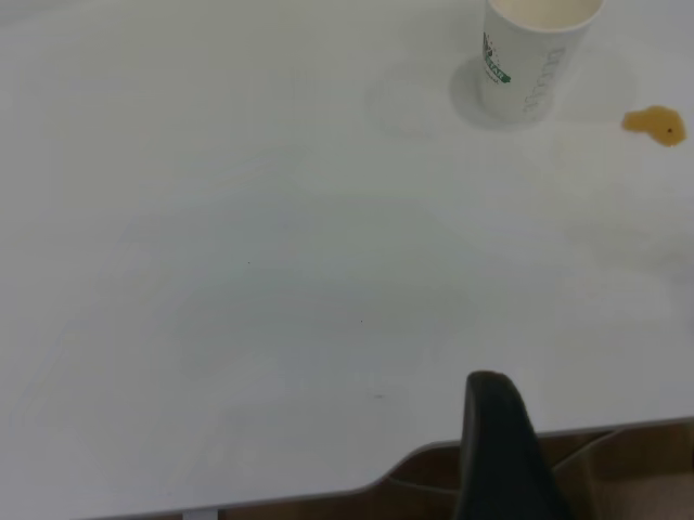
Prompt: How far does the spot at pixel column 448, row 416 sit from the cup at column 534, row 55, in meters?
Response: 0.276

Prompt: How far does the spot at pixel column 288, row 216 lie from the point of view of this shot, in meters?
Response: 0.551

Prompt: From this vantage point, how far off is the spot at pixel column 619, row 157, in meters?
Response: 0.573

Prompt: The spot at pixel column 184, row 27 or the spot at pixel column 101, row 430, which one's closer?
Response: spot at pixel column 101, row 430

Prompt: Please estimate how far the spot at pixel column 619, row 157 lies from the spot at pixel column 238, row 132. Report lengths in meters.
Response: 0.331

Prompt: What's the camera depth reading for the cup at column 534, row 55, in meters?
Response: 0.503

Prompt: Of the spot at pixel column 566, row 446 and the spot at pixel column 238, row 132, which sits deeper in the scene?
Response: spot at pixel column 566, row 446

